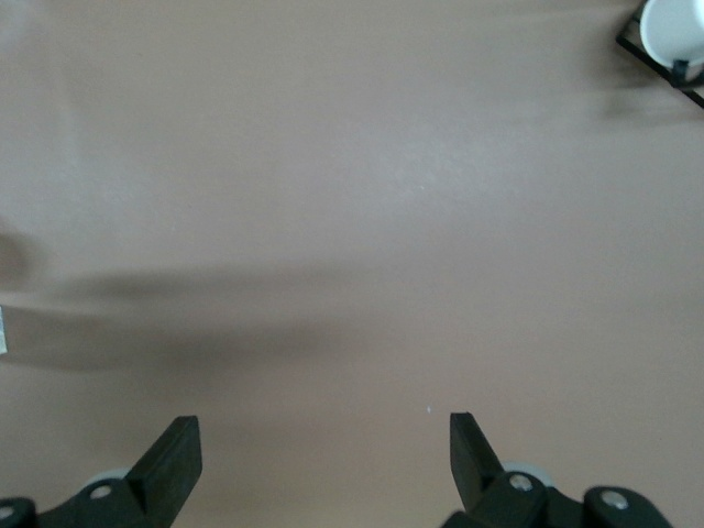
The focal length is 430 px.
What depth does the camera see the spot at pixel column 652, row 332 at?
about 58.4 cm

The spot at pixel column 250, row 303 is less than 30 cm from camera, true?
no

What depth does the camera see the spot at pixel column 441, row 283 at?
about 58.5 cm

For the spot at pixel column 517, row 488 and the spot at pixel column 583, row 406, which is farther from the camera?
the spot at pixel column 583, row 406

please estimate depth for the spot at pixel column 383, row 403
about 61.0 cm

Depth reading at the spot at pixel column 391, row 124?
about 55.9 cm

